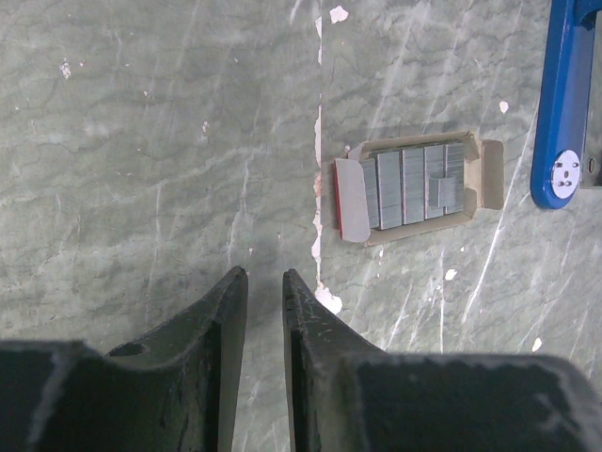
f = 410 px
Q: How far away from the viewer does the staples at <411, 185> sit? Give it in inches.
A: about 7.5 inches
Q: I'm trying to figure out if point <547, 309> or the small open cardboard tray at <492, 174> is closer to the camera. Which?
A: the small open cardboard tray at <492, 174>
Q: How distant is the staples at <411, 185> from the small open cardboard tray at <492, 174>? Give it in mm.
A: about 47 millimetres
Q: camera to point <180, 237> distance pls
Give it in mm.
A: about 148 millimetres
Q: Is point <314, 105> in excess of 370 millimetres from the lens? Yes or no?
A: no
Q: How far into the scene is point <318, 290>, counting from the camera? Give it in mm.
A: about 182 millimetres
